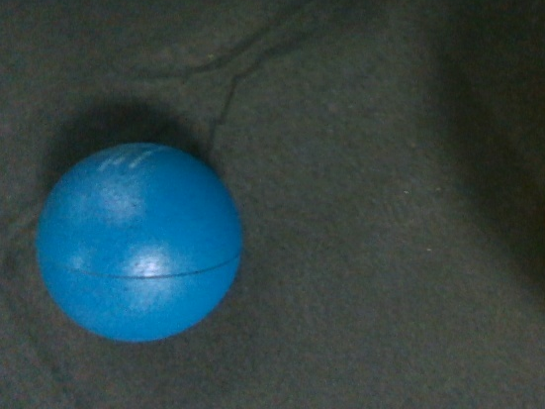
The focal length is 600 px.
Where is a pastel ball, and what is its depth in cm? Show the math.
Pixel: (139, 236)
Edge pixels: (95, 154), (183, 330)
Apparent span = √((183 - 95)² + (330 - 154)²) = 197 px
True span ≈ 5.8 cm
Distance = focal length × true span / apparent span = 600 × 5.8 / 197 = 17.7 cm
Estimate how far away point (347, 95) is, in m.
0.221
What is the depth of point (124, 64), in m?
0.225
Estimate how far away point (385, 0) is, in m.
0.221
